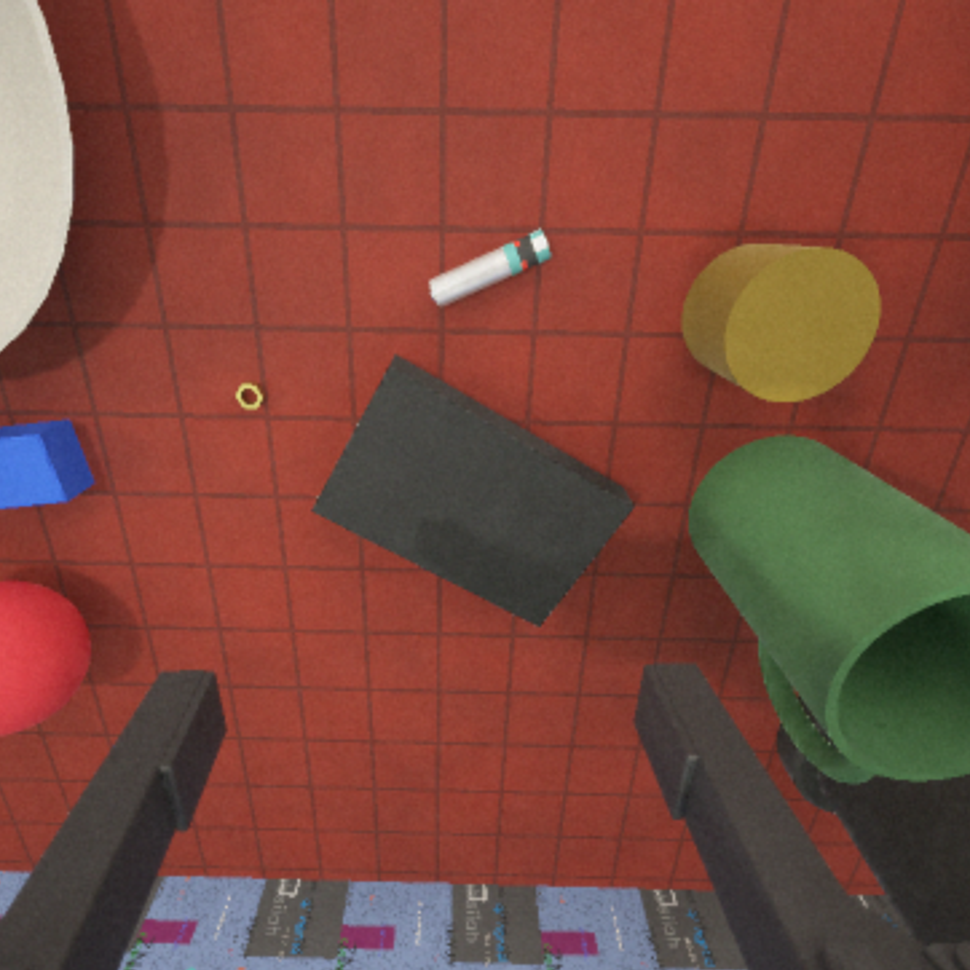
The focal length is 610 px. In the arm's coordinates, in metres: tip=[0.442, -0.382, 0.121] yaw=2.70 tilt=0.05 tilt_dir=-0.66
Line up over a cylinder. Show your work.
Cylinder: pixel (781, 317)
Where the gripper would land: (445, 483)
Gap right in the image ≈ 0.107 m
Gap up in the image ≈ 0.066 m
Image right, in the arm's axes = (cos(yaw), sin(yaw)) = (cos(2.70), sin(2.70)) = (-0.904, 0.427)
Image up, in the arm's axes = (-sin(yaw), cos(yaw)) = (-0.427, -0.904)
Move = gap right × image right + gap up × image up = 0.107 × (-0.904, 0.427) + 0.066 × (-0.427, -0.904) = (-0.125, -0.014) m
Goal = tip + move = (0.442, -0.382) + (-0.125, -0.014) = (0.317, -0.396) m
Length of the move = √((-0.125)² + (-0.014)²) = 0.126 m
Lined up already (within 0.02 m)? 0.126 ≥ 0.02, so no
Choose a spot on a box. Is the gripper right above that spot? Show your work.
Box: pixel (470, 494)
Where the gripper would land: (445, 483)
Gap right in the image ≈ 0.010 m
Gap up in the image ≈ -0.005 m
Image right, in the arm's axes = (cos(yaw), sin(yaw)) = (cos(2.70), sin(2.70)) = (-0.904, 0.427)
Image up, in the arm's axes = (-sin(yaw), cos(yaw)) = (-0.427, -0.904)
Move = gap right × image right + gap up × image up = 0.010 × (-0.904, 0.427) + (-0.005) × (-0.427, -0.904) = (-0.007, 0.009) m
Goal = tip + move = (0.442, -0.382) + (-0.007, 0.009) = (0.435, -0.373) m
Length of the move = √((-0.007)² + 0.009²) = 0.011 m
Lined up (within 0.02 m)? 0.011 < 0.02, so yes
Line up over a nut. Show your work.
Nut: pixel (255, 389)
Where the gripper would land: (445, 483)
Gap right in the image ≈ -0.076 m
Gap up in the image ≈ 0.032 m
Image right, in the arm's axes = (cos(yaw), sin(yaw)) = (cos(2.70), sin(2.70)) = (-0.904, 0.427)
Image up, in the arm's axes = (-sin(yaw), cos(yaw)) = (-0.427, -0.904)
Move = gap right × image right + gap up × image up = -0.076 × (-0.904, 0.427) + 0.032 × (-0.427, -0.904) = (0.055, -0.061) m
Goal = tip + move = (0.442, -0.382) + (0.055, -0.061) = (0.497, -0.443) m
Length of the move = √(0.055² + (-0.061)²) = 0.082 m
Lined up already (within 0.02 m)? 0.082 ≥ 0.02, so no
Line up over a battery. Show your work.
Battery: pixel (489, 269)
Where the gripper would land: (445, 483)
Gap right in the image ≈ 0.015 m
Gap up in the image ≈ 0.078 m
Image right, in the arm's axes = (cos(yaw), sin(yaw)) = (cos(2.70), sin(2.70)) = (-0.904, 0.427)
Image up, in the arm's axes = (-sin(yaw), cos(yaw)) = (-0.427, -0.904)
Move = gap right × image right + gap up × image up = 0.015 × (-0.904, 0.427) + 0.078 × (-0.427, -0.904) = (-0.047, -0.064) m
Goal = tip + move = (0.442, -0.382) + (-0.047, -0.064) = (0.395, -0.446) m
Length of the move = √((-0.047)² + (-0.064)²) = 0.079 m
Lined up already (within 0.02 m)? 0.079 ≥ 0.02, so no
